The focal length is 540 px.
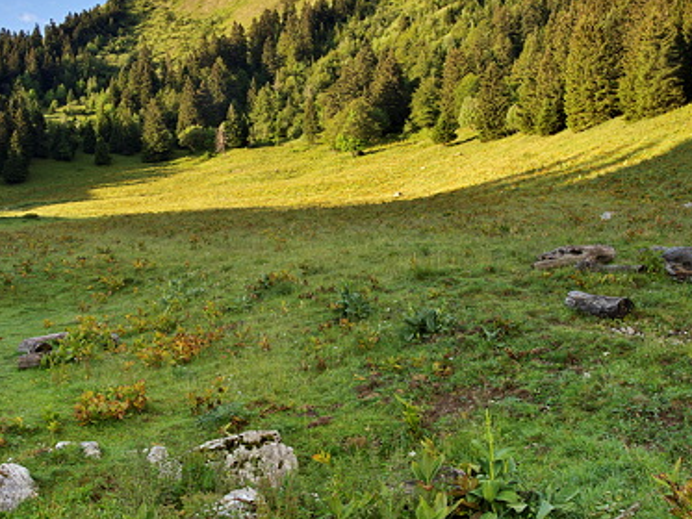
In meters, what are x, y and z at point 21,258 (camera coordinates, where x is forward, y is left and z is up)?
(26.54, 16.95, 0.06)

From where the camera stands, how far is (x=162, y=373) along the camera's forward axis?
12568 millimetres

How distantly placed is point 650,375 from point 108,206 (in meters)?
60.0

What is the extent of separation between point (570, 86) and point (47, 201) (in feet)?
242

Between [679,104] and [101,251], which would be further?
[679,104]

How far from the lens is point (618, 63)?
232 feet

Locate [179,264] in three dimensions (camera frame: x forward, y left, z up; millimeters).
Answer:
(24666, 7901, -184)

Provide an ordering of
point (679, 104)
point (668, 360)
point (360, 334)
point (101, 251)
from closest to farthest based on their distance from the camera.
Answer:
point (668, 360)
point (360, 334)
point (101, 251)
point (679, 104)

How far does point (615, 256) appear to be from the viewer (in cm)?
1801

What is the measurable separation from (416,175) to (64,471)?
6399cm

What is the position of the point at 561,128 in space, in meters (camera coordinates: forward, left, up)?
(77.23, -29.56, 18.45)

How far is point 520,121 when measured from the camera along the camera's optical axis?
81.4 meters

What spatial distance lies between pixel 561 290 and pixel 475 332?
4029 millimetres

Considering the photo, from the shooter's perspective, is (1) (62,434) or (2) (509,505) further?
(1) (62,434)

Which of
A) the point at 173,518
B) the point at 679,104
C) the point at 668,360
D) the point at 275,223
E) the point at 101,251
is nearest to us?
the point at 173,518

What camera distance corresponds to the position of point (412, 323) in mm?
13117

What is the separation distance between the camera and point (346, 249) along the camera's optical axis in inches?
976

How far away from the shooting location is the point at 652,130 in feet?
189

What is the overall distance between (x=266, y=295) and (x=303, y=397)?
27.6 feet

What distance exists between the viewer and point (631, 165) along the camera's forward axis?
47226 millimetres

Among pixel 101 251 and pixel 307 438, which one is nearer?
pixel 307 438

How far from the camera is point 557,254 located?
713 inches

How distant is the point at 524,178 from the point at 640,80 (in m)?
25.4
